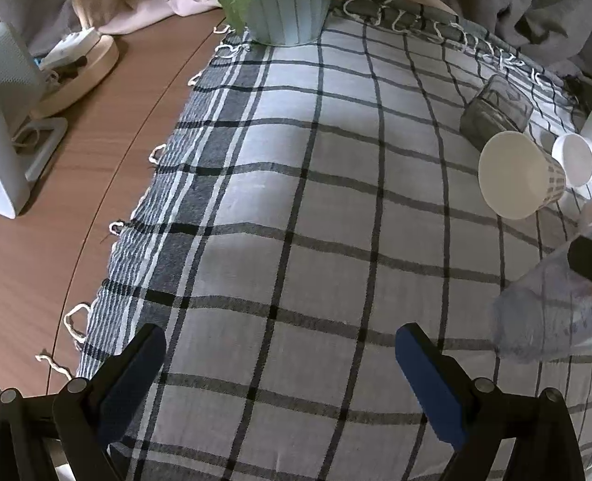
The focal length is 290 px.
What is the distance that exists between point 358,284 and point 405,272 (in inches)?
1.46

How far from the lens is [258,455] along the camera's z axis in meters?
0.141

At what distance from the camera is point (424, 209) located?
210 mm

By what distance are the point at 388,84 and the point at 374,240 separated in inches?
7.55

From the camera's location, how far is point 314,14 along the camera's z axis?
258 millimetres

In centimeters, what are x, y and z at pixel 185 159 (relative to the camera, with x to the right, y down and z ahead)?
(-9.1, -6.8, 21.9)

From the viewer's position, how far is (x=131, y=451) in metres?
0.132

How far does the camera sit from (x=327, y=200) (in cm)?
20.9

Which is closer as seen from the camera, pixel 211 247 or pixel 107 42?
pixel 211 247

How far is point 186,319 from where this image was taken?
6.80 inches

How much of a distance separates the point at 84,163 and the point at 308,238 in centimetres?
24.1

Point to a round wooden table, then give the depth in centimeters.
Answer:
[51, 255], 18.9 centimeters

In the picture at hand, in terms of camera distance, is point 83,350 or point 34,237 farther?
point 34,237

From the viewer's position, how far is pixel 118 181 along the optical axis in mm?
219

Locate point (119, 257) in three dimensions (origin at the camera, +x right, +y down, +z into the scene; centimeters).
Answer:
(-13.3, 1.2, 18.7)

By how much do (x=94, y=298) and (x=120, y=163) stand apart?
0.129 m

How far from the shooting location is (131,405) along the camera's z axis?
6.6cm

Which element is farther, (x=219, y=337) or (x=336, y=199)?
(x=336, y=199)
